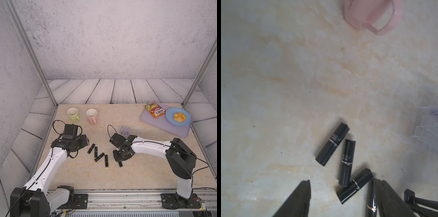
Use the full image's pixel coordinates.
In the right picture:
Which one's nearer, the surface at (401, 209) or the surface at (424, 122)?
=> surface at (401, 209)
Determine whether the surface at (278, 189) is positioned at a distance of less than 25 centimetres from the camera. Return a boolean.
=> true
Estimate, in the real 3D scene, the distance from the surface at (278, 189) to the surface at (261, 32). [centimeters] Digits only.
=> 22.5
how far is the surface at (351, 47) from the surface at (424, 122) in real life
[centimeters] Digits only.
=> 24.6
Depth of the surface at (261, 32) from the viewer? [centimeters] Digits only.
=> 19.8
